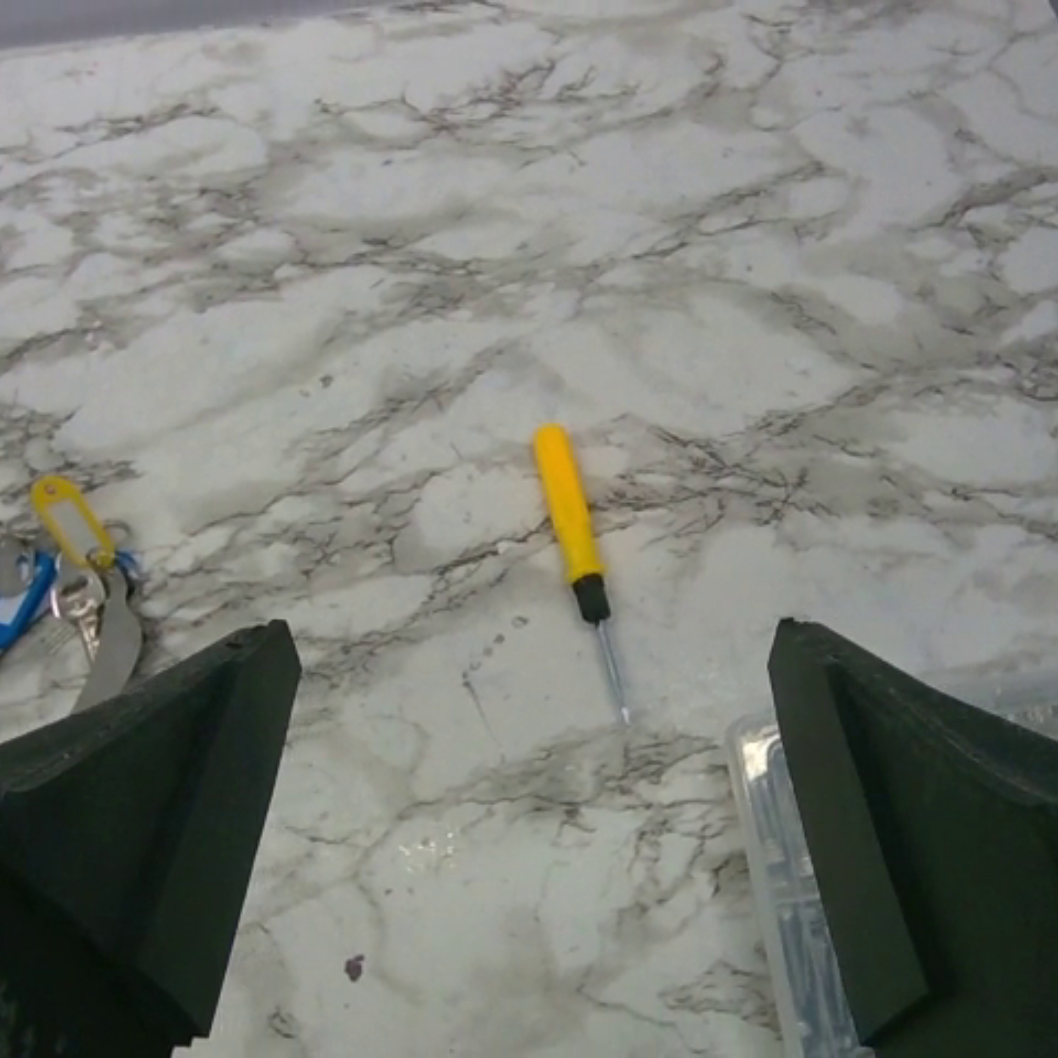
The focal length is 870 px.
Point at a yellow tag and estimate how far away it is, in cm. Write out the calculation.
Pixel: (58, 501)
Endpoints: (42, 479), (101, 567)
Size in pixels = √((101 − 42)² + (567 − 479)²) = 106 px
Actual size ≈ 4.7 cm
Depth = focal length × actual size ÷ size in pixels = 870 × 4.7 ÷ 106 = 38.6 cm
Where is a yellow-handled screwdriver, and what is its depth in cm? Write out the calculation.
Pixel: (558, 468)
Endpoints: (546, 426), (626, 724)
Size in pixels = √((626 − 546)² + (724 − 426)²) = 309 px
Actual size ≈ 14.3 cm
Depth = focal length × actual size ÷ size in pixels = 870 × 14.3 ÷ 309 = 40.3 cm
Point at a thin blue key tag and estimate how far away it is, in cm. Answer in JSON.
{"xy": [9, 616], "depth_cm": 39.8}
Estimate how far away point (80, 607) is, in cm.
40.3
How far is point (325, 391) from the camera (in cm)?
44.5
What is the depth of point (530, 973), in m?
0.335
